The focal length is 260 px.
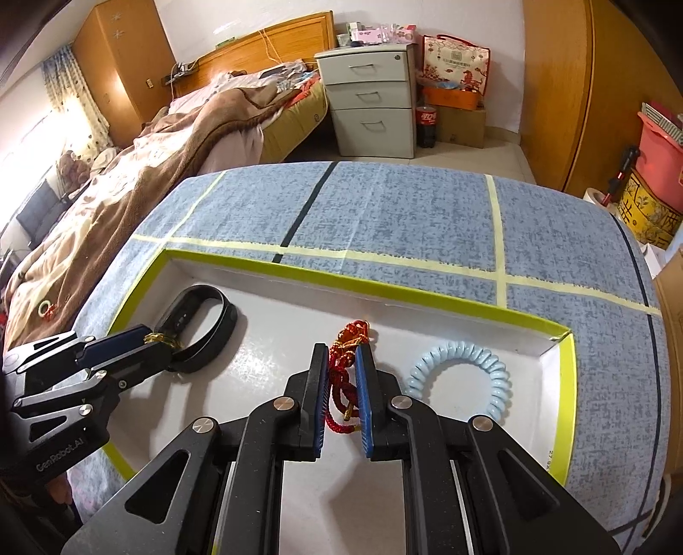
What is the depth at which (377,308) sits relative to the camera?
130 millimetres

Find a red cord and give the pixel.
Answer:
[339,384]

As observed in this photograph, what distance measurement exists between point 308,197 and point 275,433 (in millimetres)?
199

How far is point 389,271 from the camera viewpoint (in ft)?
0.53

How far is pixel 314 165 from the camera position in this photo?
25.2 centimetres

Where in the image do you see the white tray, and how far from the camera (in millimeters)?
(298, 273), 136 millimeters

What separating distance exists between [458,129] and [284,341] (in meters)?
1.43

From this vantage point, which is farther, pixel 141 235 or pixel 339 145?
pixel 339 145

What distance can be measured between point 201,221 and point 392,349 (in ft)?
0.74

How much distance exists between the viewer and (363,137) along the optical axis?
111.1 cm

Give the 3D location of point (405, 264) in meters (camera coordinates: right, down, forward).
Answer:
(0.041, -0.014, 0.161)

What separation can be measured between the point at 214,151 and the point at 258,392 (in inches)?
26.07

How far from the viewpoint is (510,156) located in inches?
41.73

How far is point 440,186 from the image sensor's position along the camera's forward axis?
198 mm

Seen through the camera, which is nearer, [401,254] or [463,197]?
[401,254]

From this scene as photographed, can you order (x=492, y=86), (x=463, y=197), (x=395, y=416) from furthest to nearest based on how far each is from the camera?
(x=492, y=86), (x=463, y=197), (x=395, y=416)

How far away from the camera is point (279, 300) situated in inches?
6.21

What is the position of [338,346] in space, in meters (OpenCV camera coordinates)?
(-0.001, 0.029, 0.128)

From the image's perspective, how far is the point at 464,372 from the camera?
0.378 ft
